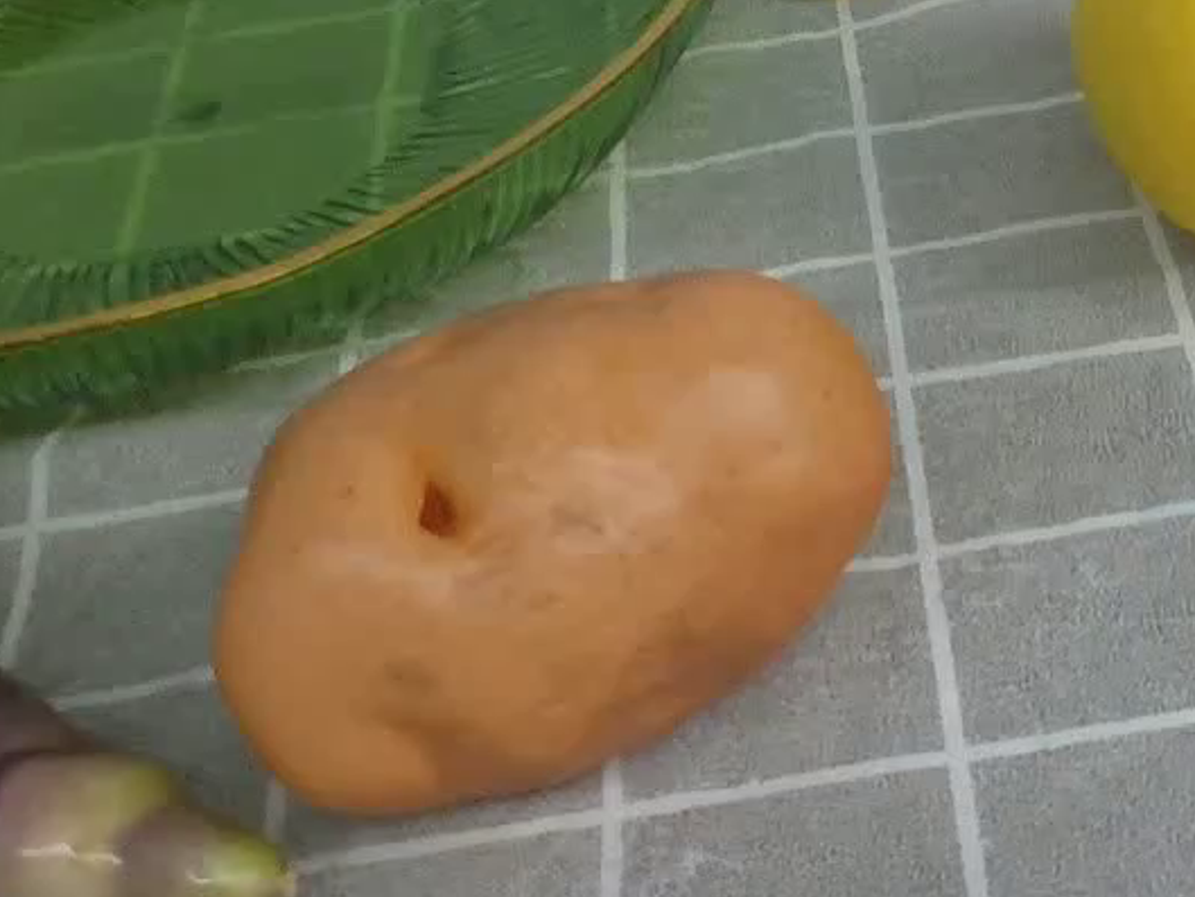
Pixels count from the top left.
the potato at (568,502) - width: 6 centimeters
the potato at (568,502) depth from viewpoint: 25 centimeters
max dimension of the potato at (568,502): 9 centimeters
